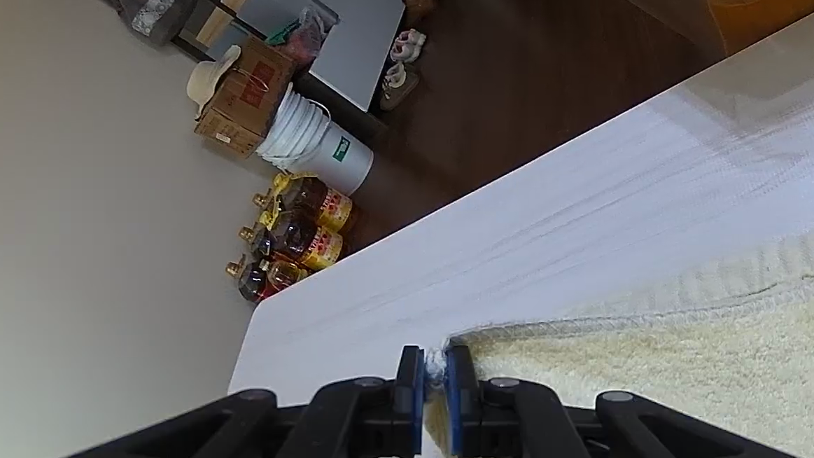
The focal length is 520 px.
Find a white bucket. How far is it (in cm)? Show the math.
Position in the image: (306, 141)
Opposite edges: (273, 122), (367, 172)
Size in the image = √((367 - 273)² + (172 - 122)²) = 106 px
Real size ≈ 42.3 cm
Distance from the camera = focal length · real size / size in the image = 520 · 42.3 / 106 = 207.5 cm
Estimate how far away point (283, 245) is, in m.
1.768
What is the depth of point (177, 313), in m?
1.679
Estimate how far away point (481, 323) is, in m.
0.255
